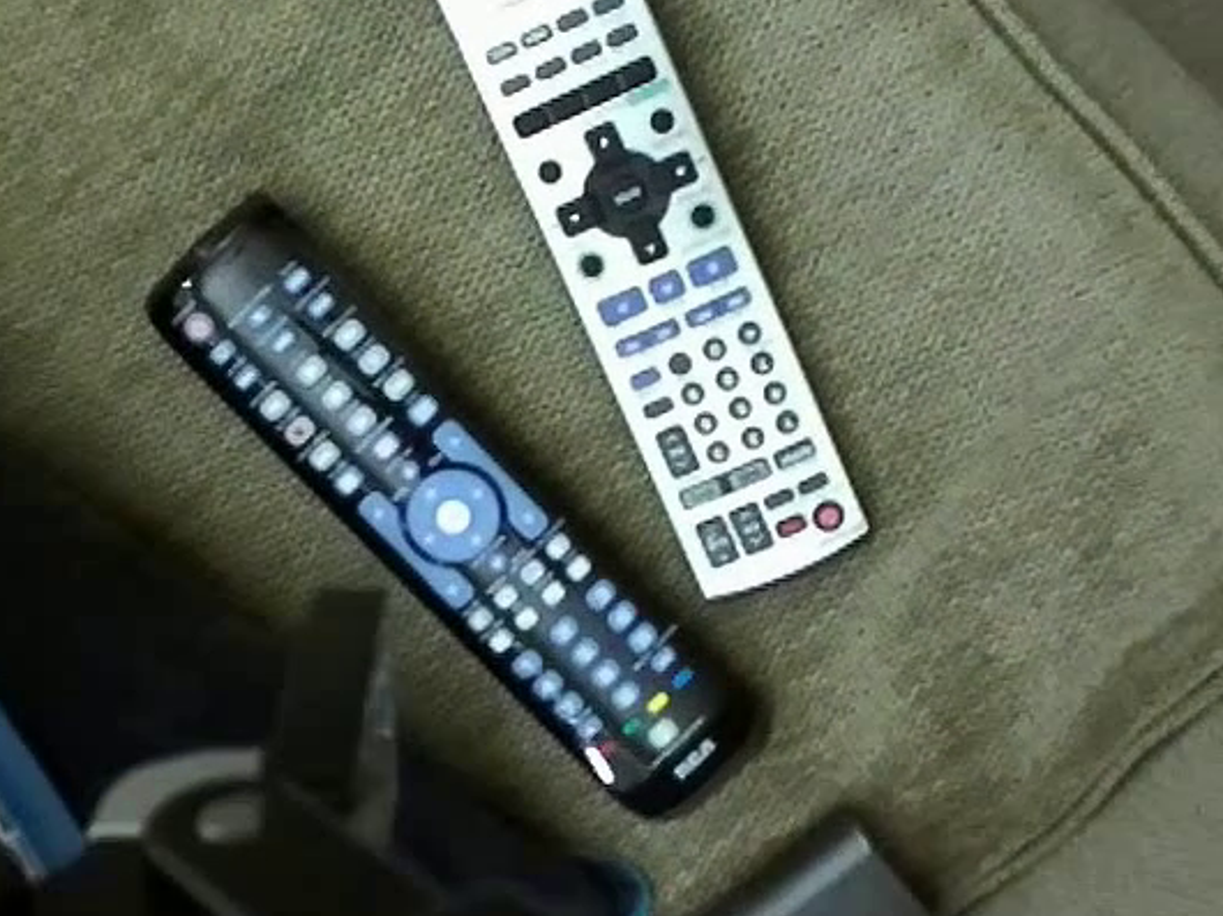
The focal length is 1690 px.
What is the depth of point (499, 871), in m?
0.45
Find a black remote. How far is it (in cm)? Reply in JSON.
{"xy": [273, 328], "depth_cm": 45.3}
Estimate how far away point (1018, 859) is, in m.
0.50
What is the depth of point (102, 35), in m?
0.47
